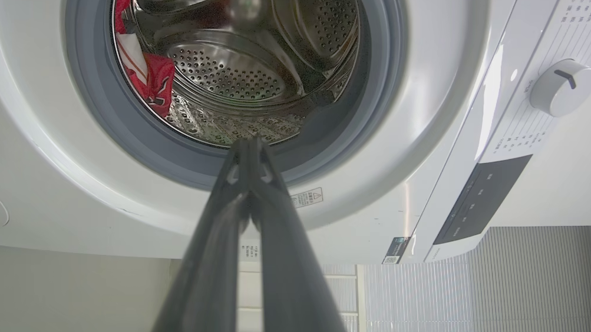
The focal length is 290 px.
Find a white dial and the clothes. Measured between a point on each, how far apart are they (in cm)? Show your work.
White dial: at (563, 88), depth ≈ 27.2 cm
Clothes: at (145, 75), depth ≈ 49.8 cm
Difference in the image plane ≈ 49.3 cm
Depth difference = 49.8 - 27.2 = 22.6 cm
Distance = √(difference in the image plane² + depth difference²) = √(49.3² + 22.6²) = 54.2 cm
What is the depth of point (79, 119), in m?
0.353
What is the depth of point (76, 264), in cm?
79.6
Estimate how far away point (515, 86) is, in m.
0.290
